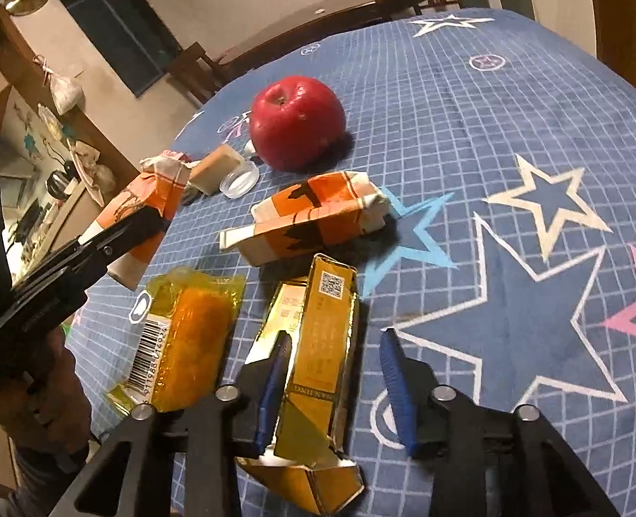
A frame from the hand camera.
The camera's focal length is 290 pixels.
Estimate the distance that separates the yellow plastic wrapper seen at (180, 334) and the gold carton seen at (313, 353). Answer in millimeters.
88 millimeters
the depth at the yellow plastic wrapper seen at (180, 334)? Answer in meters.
0.153 meters
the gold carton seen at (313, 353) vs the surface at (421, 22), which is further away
the surface at (421, 22)
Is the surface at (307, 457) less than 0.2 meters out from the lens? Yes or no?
yes
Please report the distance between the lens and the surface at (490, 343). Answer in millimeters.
106 millimeters
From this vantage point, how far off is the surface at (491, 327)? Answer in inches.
4.3 inches
